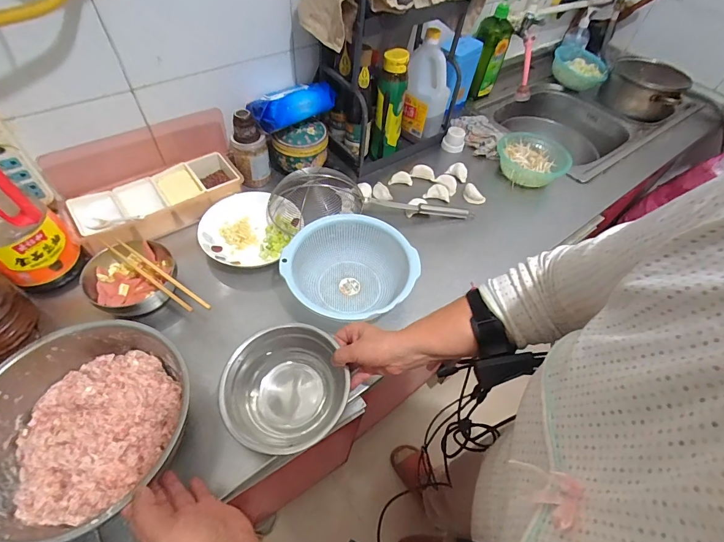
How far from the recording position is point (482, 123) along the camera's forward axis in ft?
3.385

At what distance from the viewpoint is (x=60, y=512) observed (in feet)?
1.390

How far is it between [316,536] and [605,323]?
117.4cm

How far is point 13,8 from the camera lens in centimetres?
49.1

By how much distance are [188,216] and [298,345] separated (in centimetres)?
38.4

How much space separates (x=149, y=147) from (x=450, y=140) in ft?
2.350

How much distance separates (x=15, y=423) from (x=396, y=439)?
104.1 cm

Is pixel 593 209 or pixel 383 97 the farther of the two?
pixel 593 209

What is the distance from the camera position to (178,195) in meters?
0.735

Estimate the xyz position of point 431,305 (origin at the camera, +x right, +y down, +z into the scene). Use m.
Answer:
(0.134, 0.066, 0.698)

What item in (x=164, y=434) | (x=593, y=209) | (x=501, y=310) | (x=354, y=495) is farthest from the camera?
(x=354, y=495)

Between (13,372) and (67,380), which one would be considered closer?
(13,372)

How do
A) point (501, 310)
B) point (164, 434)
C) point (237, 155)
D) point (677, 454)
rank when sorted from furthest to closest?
point (237, 155) → point (164, 434) → point (501, 310) → point (677, 454)

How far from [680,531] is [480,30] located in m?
1.096

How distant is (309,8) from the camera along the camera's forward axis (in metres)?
0.667

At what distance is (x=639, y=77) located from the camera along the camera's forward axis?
1167 mm

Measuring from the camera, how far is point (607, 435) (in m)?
0.229

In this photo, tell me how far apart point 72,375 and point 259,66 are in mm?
713

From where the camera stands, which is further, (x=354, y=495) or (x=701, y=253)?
(x=354, y=495)

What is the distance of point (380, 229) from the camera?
686mm

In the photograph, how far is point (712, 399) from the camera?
0.181 meters

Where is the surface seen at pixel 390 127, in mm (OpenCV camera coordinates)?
(68, -340, 855)

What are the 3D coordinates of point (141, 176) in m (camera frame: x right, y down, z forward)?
(-0.456, -0.197, 0.750)
